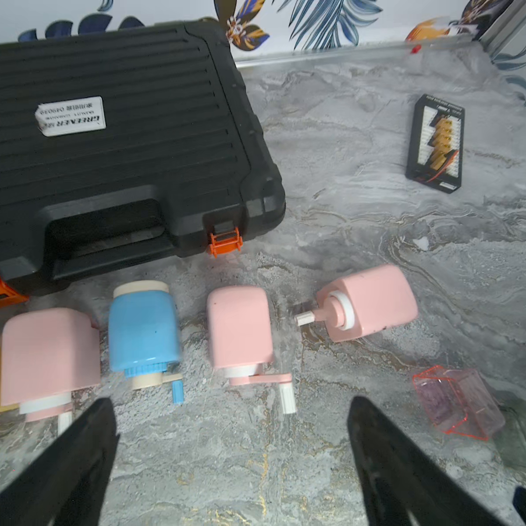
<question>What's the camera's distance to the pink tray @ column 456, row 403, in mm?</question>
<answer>316</answer>
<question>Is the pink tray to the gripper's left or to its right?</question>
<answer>right</answer>
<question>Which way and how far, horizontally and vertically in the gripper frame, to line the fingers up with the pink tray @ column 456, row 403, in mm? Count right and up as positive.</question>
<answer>(241, -194)</answer>
